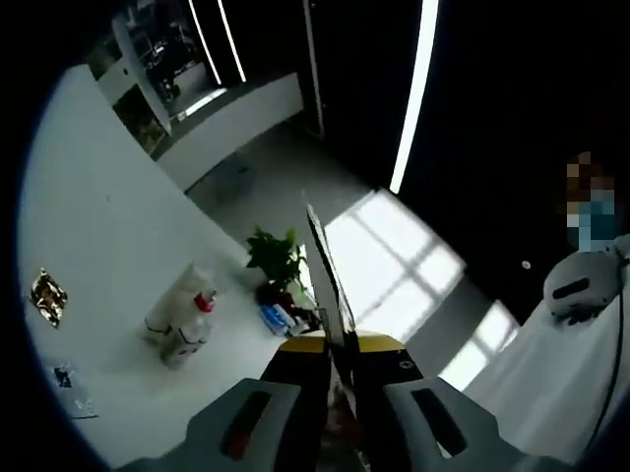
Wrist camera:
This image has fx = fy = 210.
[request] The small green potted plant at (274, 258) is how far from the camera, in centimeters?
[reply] 101.8 centimeters, roughly.
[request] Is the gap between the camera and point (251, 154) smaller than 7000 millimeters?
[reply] yes
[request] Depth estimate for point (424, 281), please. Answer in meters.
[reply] Its depth is about 2.438 meters.
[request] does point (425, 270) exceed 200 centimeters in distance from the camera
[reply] yes
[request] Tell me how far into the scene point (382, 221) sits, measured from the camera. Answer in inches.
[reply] It's 108.2 inches away.
